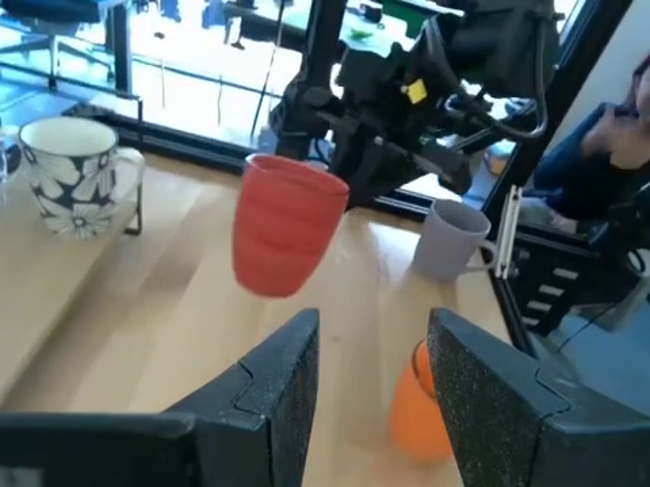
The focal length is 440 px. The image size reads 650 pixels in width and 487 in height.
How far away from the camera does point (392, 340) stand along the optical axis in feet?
1.731

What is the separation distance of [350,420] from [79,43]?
319.0 cm

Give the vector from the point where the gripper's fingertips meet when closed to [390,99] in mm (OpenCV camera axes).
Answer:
(44, -142, 259)

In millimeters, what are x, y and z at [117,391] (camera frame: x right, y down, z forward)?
(-187, 134, 394)

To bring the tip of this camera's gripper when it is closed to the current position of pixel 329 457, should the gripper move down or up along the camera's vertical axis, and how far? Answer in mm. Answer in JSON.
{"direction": "down", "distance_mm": 174}

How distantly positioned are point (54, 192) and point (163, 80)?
253.9cm

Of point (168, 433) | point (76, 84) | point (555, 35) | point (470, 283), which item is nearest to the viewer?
point (168, 433)

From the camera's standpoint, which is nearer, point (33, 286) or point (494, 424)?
point (494, 424)

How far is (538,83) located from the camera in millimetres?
337

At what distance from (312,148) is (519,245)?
40.3cm

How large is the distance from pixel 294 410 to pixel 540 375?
4.1 centimetres

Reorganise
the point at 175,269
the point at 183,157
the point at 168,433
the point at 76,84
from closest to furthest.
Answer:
the point at 168,433 → the point at 175,269 → the point at 183,157 → the point at 76,84

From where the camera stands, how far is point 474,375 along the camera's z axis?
0.077 meters

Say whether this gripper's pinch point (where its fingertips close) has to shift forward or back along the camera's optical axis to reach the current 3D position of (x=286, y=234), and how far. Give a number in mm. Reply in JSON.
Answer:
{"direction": "forward", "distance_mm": 230}

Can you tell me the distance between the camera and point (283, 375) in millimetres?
70

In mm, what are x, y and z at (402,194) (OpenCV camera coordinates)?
(140, -89, 788)

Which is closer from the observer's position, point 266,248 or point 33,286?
point 266,248

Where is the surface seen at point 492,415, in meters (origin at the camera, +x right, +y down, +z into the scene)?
(0.028, 0.029, 0.071)

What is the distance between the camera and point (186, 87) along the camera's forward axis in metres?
2.736

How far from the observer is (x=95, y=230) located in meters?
0.476

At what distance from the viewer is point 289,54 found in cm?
108.5

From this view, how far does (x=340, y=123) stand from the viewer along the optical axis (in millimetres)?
400

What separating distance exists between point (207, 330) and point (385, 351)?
0.203 metres

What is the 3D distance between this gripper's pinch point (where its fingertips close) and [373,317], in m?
0.452

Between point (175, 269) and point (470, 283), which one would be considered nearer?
point (175, 269)

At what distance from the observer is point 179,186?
0.677 metres

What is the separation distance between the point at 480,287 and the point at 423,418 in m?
0.346
